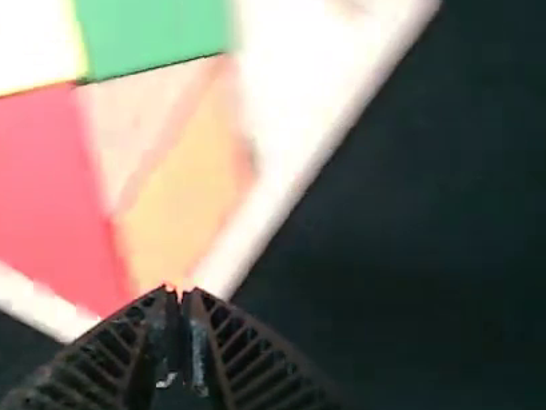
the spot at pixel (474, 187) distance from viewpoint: 7 inches
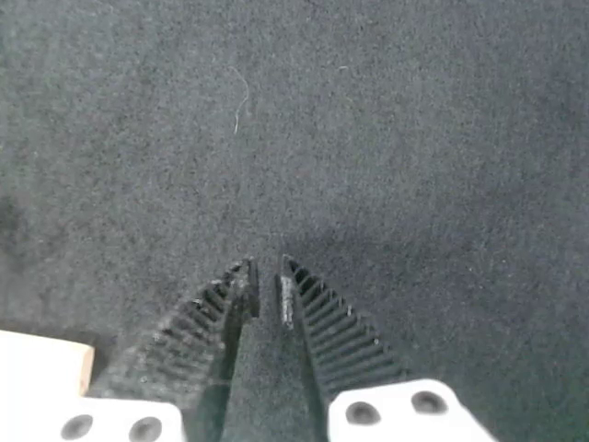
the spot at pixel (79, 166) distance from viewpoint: 6 inches
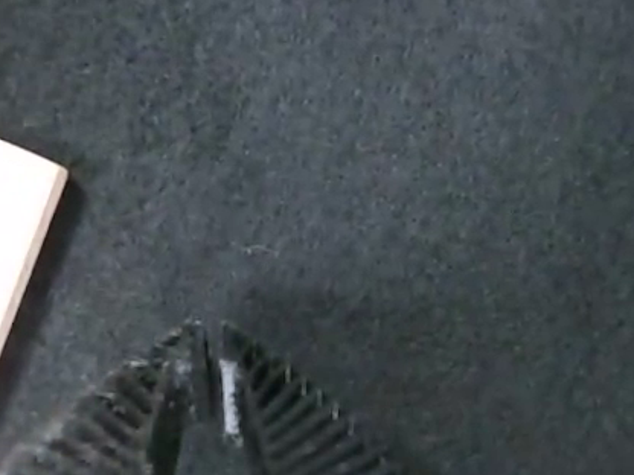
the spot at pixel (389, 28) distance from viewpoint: 5 inches
